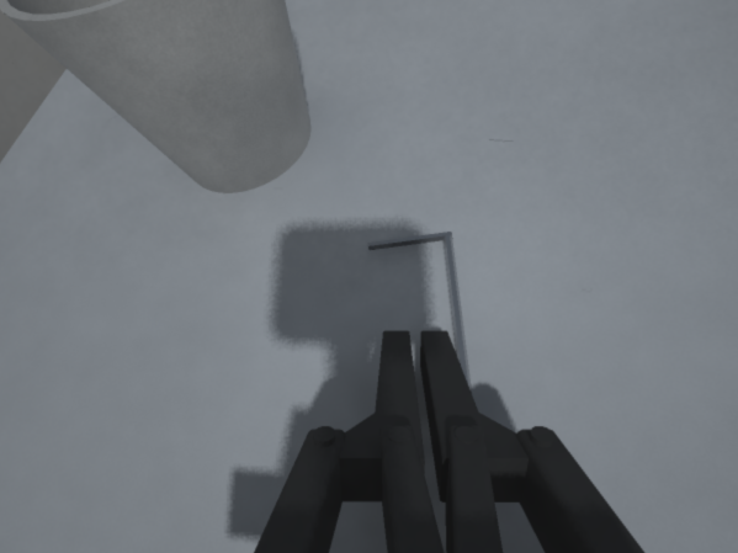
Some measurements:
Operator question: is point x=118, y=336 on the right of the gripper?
no

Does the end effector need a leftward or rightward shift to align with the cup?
left

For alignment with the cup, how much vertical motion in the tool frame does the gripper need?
7.5 cm up

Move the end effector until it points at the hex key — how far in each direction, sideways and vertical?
1.3 cm right, then 1.3 cm up

